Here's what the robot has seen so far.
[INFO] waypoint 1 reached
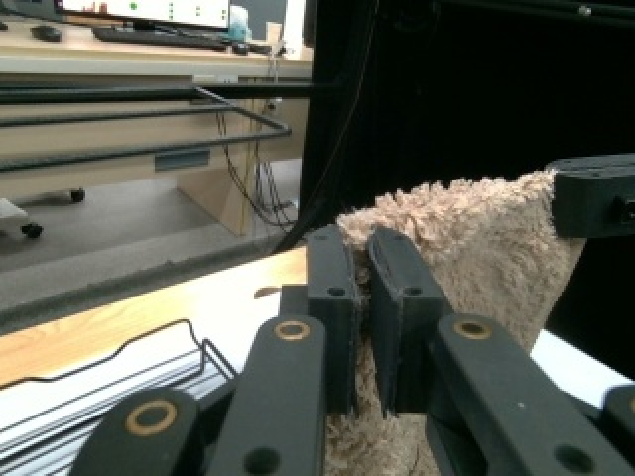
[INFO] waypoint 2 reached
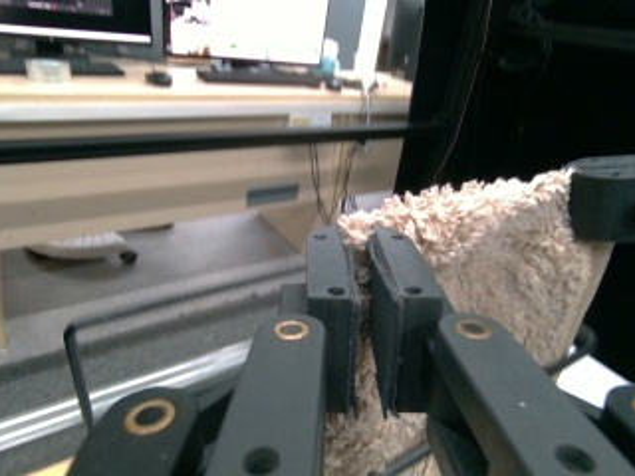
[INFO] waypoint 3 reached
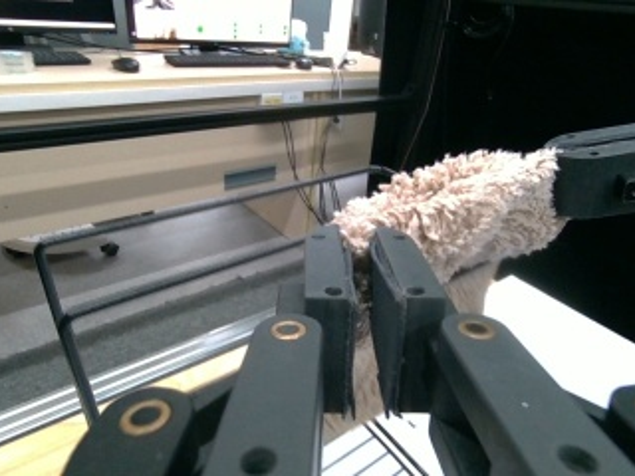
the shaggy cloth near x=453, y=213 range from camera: 12.2 cm
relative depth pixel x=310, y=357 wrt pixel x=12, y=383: -107.6 cm
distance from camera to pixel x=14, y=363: 120.0 cm
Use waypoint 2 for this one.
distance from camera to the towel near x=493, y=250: 14.7 cm
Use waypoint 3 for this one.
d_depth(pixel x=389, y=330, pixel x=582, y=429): 3.4 cm
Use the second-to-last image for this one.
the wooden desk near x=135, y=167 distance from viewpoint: 124.9 cm
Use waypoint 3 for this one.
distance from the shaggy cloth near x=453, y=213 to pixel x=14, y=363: 145.0 cm
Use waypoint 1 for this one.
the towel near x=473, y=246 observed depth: 13.7 cm
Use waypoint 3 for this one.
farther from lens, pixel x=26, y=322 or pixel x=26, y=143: pixel x=26, y=322
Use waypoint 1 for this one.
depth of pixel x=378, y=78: 146.9 cm
